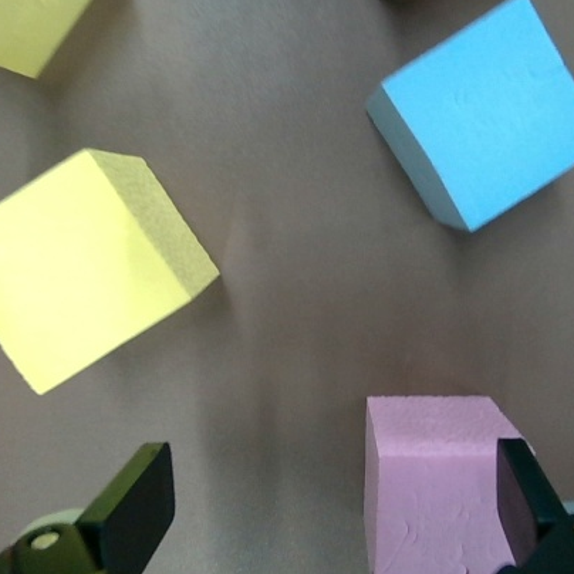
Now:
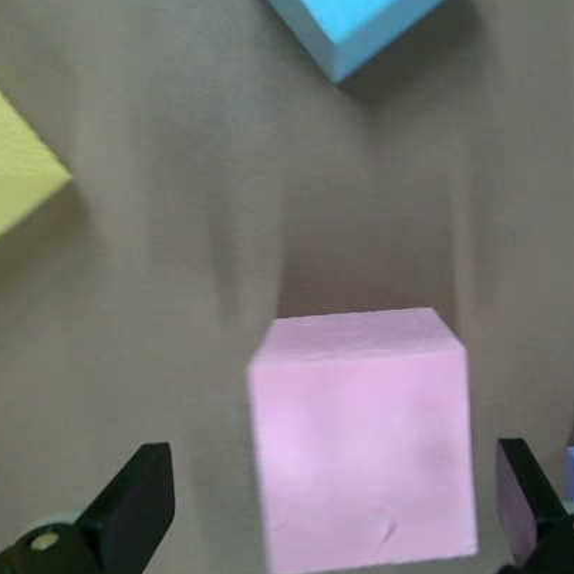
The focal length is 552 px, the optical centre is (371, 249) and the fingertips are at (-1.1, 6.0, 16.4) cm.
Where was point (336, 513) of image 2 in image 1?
[426, 564]
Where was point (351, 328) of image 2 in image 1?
[436, 416]
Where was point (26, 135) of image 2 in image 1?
[194, 241]
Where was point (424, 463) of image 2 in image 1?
[492, 532]
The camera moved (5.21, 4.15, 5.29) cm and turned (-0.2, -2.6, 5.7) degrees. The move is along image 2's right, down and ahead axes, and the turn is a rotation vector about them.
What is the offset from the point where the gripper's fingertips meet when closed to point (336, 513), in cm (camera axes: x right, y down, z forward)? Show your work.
Match in image 1: (426, 564)
Lens distortion: small
Corrected for the turn = (426, 564) rotated by (0.2, 2.6, -5.7) degrees = (482, 555)
Disparity in x = 482 − 336 = 146 px
Pixels from centre = 482 − 371 = 111 px
Depth = (focal length × move right − pixels from centre × move ahead) / disparity = (552 × 5.21 − 111 × 5.29) / 146 = (2875.92 − 587.19) / 146 = 2288.73 / 146 = 15.7 cm
Right of the camera = (x − centre x) × depth / focal length = (336 − 371) × 15.7 / 552 = -1.0 cm
Down from the camera = (y − centre y) × depth / focal length = (513 − 249) × 15.7 / 552 = 7.5 cm
Offset = (right, down, depth) − fingertips = (-1.0, 7.5, 15.7) − (-1.1, 6.0, 16.4) = (0.1, 1.5, -0.7) cm
Is that point where the fingertips would close? maybe
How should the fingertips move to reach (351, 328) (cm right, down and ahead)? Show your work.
Match in image 1: (436, 416)
Lens distortion: small
Corrected for the turn = (436, 416) rotated by (0.2, 2.6, -5.7) degrees = (478, 407)
Disparity in x = 478 − 351 = 127 px
Pixels from centre = 478 − 371 = 107 px
Depth = (focal length × move right − pixels from centre × move ahead) / disparity = (552 × 5.21 − 107 × 5.29) / 127 = (2875.92 − 566.03) / 127 = 2309.89 / 127 = 18.2 cm
Right of the camera = (x − centre x) × depth / focal length = (351 − 371) × 18.2 / 552 = -0.7 cm
Down from the camera = (y − centre y) × depth / focal length = (328 − 249) × 18.2 / 552 = 2.6 cm
Offset = (right, down, depth) − fingertips = (-0.7, 2.6, 18.2) − (-1.1, 6.0, 16.4) = (0.4, -3.4, 1.8) cm
Is that point where the fingertips would close? no
